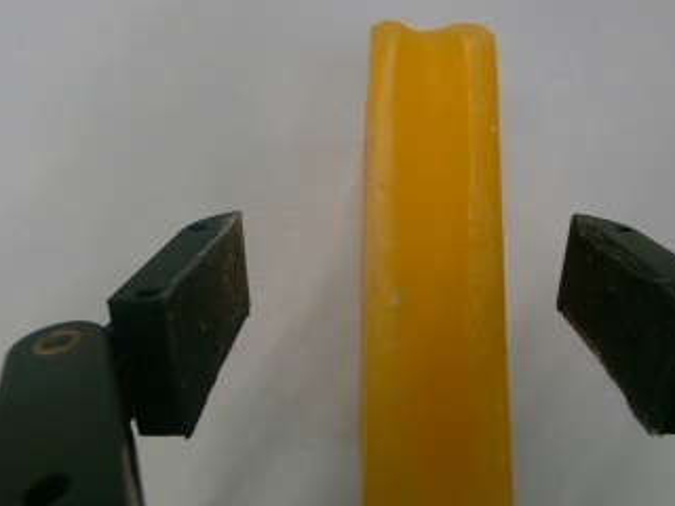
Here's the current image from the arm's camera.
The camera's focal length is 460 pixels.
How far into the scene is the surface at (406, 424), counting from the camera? Maybe 9 centimeters.
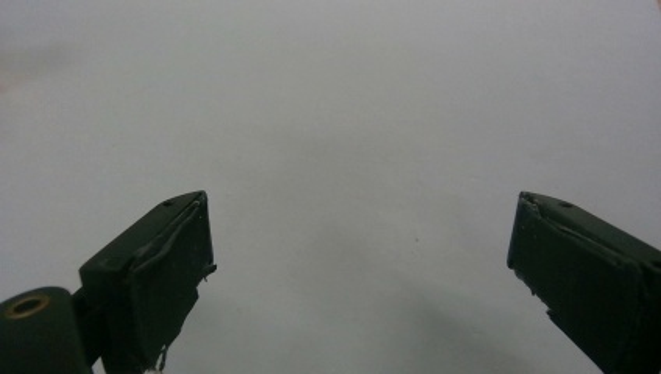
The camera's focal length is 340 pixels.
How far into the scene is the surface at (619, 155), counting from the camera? Maybe 16 centimeters.
